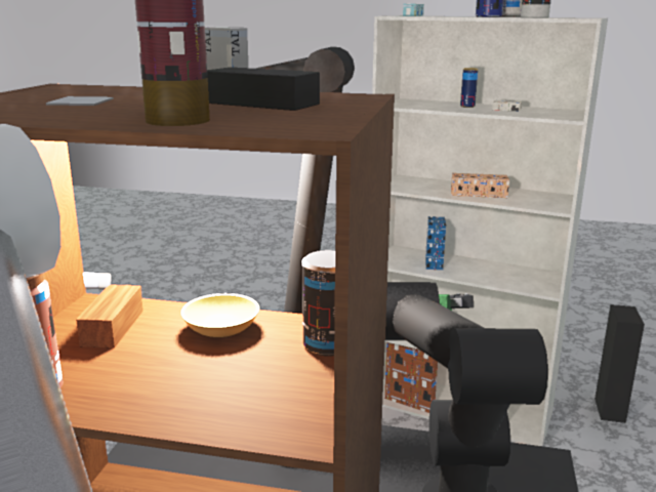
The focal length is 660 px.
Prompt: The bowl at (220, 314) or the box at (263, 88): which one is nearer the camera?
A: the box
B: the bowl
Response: A

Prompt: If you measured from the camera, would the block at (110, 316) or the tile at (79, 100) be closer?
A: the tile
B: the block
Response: A

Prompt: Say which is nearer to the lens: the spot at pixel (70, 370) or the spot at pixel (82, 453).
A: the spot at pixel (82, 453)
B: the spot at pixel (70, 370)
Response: B

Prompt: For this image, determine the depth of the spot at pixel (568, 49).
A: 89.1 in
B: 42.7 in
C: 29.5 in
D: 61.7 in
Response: A

